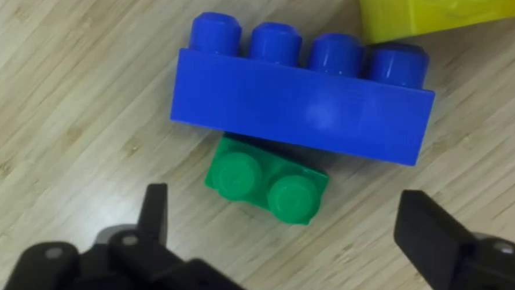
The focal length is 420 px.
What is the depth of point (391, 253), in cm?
24.9
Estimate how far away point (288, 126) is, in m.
0.211
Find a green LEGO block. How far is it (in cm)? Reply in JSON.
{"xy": [253, 176], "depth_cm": 20.9}
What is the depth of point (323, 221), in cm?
25.0
